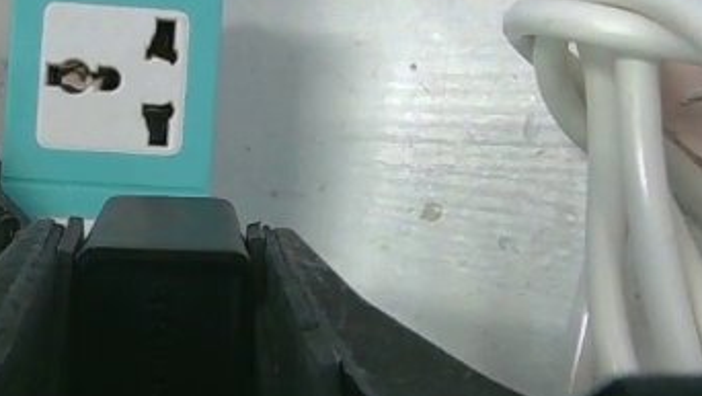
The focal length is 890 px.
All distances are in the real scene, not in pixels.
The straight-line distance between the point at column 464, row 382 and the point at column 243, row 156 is 18.0 cm.
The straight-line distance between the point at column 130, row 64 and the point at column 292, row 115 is 6.9 cm.
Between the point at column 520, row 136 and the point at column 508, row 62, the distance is 1.9 cm.
